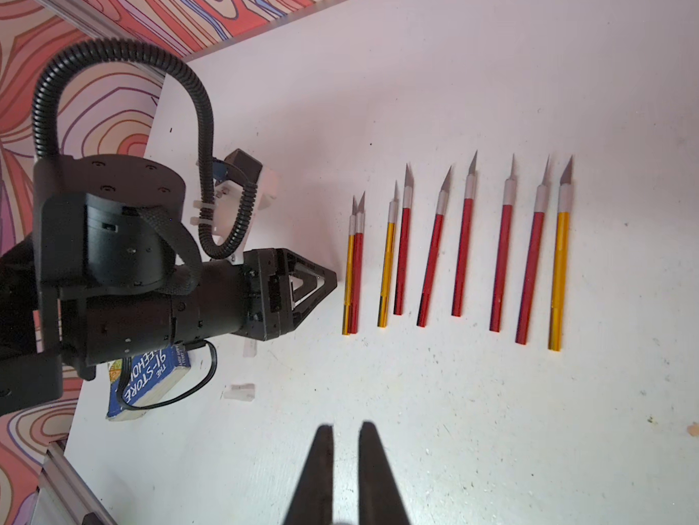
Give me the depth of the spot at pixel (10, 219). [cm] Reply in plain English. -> Depth: 58.6 cm.
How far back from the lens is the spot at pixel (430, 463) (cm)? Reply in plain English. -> Its depth is about 28.5 cm.
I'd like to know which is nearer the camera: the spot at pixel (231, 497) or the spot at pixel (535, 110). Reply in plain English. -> The spot at pixel (535, 110) sits closer.
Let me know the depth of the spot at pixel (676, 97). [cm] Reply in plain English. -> Somewhere near 23.9 cm.
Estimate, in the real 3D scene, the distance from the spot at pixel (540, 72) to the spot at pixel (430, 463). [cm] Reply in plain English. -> 32.3 cm
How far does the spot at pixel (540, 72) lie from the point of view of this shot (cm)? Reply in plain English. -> Around 29.4 cm.
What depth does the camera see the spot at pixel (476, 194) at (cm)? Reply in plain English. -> The spot at pixel (476, 194) sits about 30.4 cm away.
